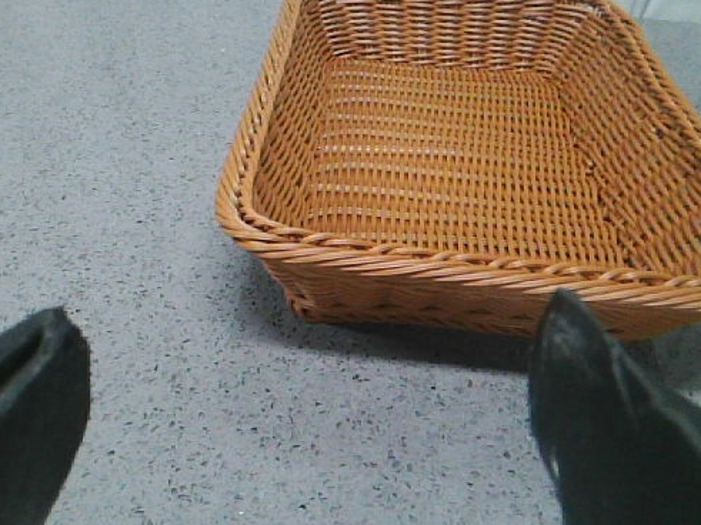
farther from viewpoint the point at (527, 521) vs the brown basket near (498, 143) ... the brown basket near (498, 143)
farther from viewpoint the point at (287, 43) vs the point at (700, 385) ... the point at (287, 43)
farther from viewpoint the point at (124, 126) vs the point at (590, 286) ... the point at (124, 126)
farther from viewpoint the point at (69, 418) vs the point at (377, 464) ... the point at (377, 464)
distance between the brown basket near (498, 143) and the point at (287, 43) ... 5.9 in
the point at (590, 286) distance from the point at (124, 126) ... 12.3 in
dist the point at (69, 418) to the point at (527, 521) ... 8.4 in
